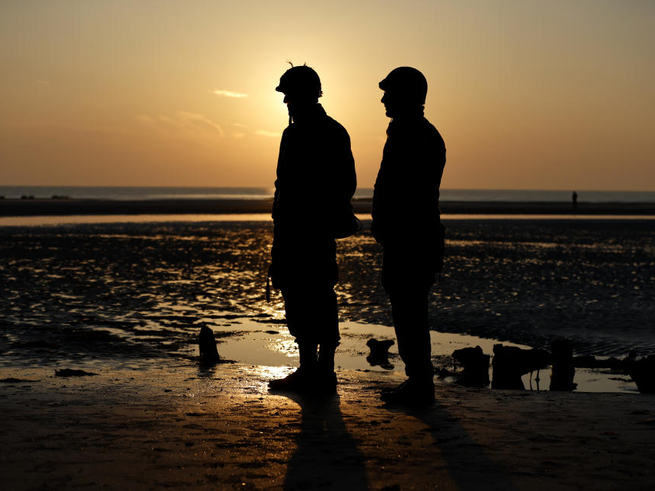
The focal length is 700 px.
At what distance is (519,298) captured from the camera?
510 inches

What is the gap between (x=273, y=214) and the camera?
214 inches

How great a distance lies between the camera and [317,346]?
5656 mm

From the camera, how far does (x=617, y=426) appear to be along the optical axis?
4.40 meters

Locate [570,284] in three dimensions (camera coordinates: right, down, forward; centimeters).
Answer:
(524, 83, 1502)

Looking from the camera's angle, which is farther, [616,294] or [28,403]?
[616,294]

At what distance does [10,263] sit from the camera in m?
17.8

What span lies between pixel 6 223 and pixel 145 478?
122ft

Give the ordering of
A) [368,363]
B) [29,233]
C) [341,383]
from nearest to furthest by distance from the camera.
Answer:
[341,383]
[368,363]
[29,233]

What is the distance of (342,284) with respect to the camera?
578 inches

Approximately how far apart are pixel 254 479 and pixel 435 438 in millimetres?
1238

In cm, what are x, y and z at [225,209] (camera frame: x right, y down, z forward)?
(-925, -330, 6331)

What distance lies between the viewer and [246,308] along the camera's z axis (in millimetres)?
11746

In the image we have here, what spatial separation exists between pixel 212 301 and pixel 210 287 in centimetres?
182

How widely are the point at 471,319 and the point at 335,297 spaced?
579 centimetres

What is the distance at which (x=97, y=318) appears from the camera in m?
10.3

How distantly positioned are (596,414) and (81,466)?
3.32 meters

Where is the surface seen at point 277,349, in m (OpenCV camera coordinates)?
(-0.61, 1.27, 8.50)

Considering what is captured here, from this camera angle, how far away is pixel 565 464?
3602mm

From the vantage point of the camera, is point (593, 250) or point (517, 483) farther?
point (593, 250)

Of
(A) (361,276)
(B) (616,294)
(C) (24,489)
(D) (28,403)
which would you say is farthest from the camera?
(A) (361,276)

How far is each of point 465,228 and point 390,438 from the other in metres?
33.6

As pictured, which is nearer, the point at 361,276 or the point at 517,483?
the point at 517,483
